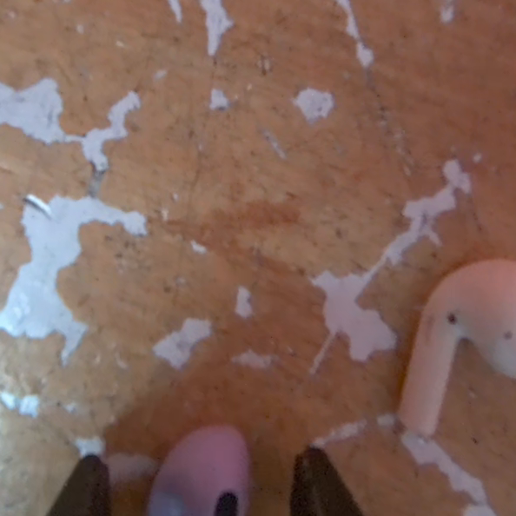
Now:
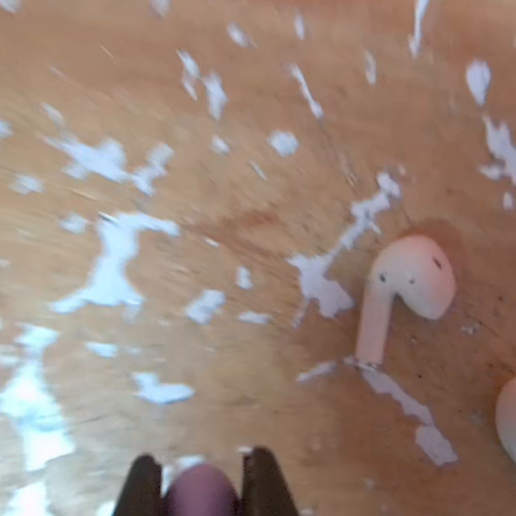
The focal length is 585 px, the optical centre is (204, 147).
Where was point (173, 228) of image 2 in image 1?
[139, 224]
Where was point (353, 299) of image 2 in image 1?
[396, 337]
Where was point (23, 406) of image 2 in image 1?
out of view
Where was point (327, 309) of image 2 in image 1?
[358, 350]
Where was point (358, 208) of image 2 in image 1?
[413, 208]
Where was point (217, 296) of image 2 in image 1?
[202, 327]
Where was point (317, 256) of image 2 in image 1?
[351, 275]
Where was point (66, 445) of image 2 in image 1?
out of view
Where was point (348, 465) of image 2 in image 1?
out of view
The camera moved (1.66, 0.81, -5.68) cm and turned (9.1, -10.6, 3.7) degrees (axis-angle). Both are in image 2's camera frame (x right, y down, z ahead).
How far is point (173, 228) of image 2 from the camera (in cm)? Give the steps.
In image 1: (139, 224)
Lens distortion: small, but non-square pixels can throw off triangulation
Depth by eye ≈ 15.3 cm
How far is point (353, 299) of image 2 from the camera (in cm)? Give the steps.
In image 1: (396, 337)
Lens distortion: small, but non-square pixels can throw off triangulation
Depth by eye ≈ 14.5 cm
